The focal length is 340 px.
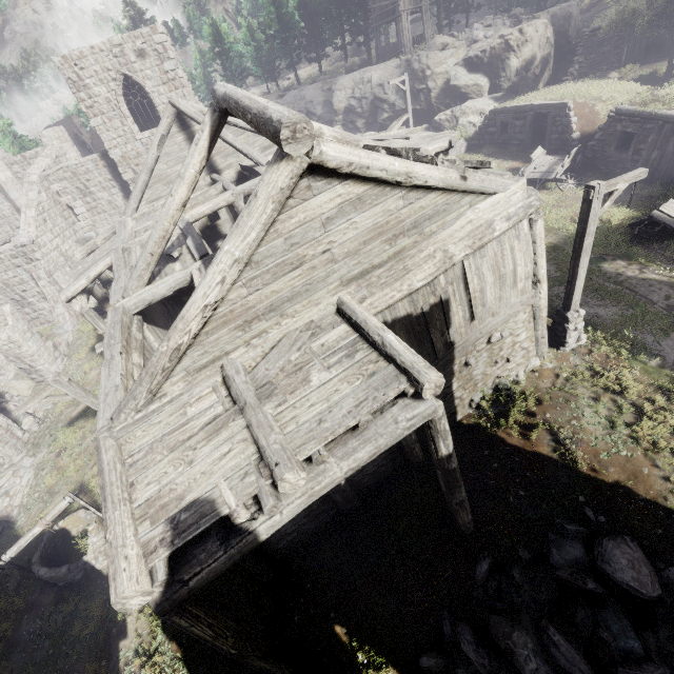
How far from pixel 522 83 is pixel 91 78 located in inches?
1094

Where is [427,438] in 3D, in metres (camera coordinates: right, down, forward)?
(1.52, 1.71, 5.68)

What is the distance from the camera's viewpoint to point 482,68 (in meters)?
24.0

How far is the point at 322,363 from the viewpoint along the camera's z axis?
5.39 meters

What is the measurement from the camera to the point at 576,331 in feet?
32.9

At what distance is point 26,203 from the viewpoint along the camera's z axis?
20.7 m

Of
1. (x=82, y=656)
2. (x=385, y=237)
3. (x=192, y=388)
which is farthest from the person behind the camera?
(x=82, y=656)

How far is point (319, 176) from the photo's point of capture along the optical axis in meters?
4.74

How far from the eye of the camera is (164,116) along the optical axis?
1433 centimetres

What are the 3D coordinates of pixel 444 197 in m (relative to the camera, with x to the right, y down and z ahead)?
(1.96, -2.53, 6.11)

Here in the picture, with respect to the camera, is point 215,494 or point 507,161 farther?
point 507,161

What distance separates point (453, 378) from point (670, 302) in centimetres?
803

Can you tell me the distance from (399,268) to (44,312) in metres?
25.6

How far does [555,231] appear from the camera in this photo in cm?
1438

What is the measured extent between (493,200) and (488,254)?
1.10m

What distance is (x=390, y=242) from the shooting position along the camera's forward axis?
606 cm

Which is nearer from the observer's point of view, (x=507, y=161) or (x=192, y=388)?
(x=192, y=388)

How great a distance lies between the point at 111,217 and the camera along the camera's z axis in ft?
78.9

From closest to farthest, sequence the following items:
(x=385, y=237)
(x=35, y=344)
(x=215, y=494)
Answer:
(x=215, y=494)
(x=385, y=237)
(x=35, y=344)

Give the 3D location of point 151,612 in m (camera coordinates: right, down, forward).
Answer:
(-5.15, 7.62, 9.33)

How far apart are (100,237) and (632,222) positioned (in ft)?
74.3

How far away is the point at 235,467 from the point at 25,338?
19249 millimetres

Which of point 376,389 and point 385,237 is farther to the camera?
point 385,237
